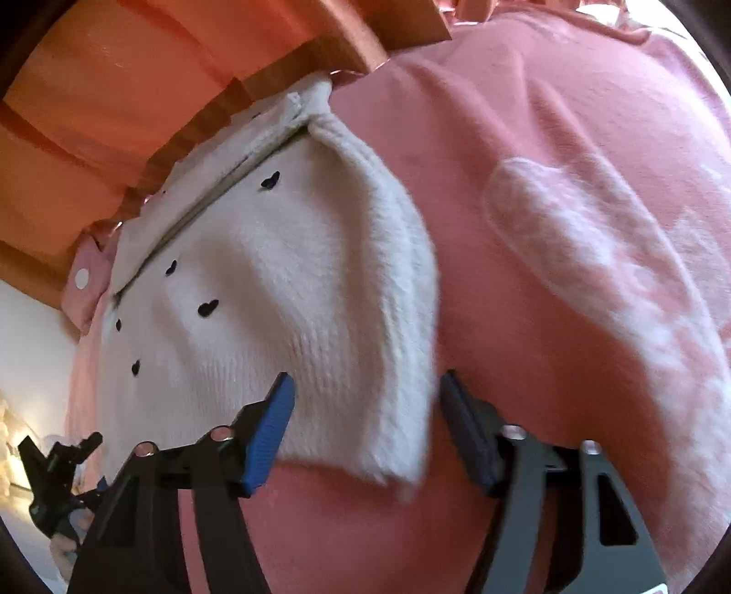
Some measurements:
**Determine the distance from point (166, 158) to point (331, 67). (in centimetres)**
34.2 centimetres

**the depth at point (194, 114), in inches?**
12.9 inches

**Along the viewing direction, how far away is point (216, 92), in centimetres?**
31.1 centimetres

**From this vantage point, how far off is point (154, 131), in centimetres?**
30.9 centimetres

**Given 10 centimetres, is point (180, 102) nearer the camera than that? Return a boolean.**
False

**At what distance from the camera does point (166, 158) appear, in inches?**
14.8 inches

